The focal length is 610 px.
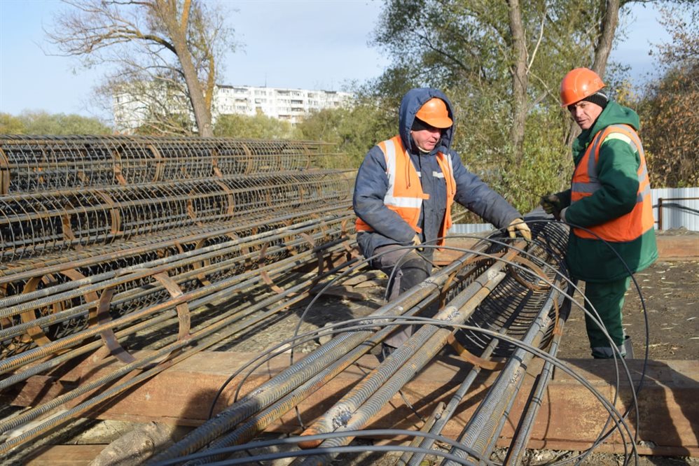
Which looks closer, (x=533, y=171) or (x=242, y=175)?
(x=242, y=175)

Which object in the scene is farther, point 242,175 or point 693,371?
point 242,175

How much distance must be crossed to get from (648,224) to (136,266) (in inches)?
137

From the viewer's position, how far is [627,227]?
382 centimetres

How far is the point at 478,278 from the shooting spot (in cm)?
319

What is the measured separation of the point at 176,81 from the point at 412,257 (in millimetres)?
18597

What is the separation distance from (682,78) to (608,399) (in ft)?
53.8

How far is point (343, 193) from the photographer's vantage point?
1106 centimetres

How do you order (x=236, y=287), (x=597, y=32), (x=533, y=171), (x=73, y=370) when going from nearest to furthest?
1. (x=73, y=370)
2. (x=236, y=287)
3. (x=533, y=171)
4. (x=597, y=32)

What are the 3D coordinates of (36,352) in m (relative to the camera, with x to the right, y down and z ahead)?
(-1.71, 0.65, 3.31)

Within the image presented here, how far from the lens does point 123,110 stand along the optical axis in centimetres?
2094

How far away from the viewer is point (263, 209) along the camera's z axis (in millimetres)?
8750

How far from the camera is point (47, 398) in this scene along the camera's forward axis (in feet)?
12.5

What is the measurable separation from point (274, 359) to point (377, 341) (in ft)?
5.29

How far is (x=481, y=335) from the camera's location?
14.1ft

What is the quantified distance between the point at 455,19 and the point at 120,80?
11263 millimetres

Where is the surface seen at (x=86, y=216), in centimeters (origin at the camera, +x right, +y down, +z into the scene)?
(-260, -16, 601)

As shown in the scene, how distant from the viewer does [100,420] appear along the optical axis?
3.94 metres

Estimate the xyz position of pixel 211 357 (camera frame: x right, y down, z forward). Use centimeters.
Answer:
(-90, 81, 397)

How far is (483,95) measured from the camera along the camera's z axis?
42.4ft

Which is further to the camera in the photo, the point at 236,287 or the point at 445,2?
the point at 445,2

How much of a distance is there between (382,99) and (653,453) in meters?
19.4

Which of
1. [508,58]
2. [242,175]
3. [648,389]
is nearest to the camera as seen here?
[648,389]
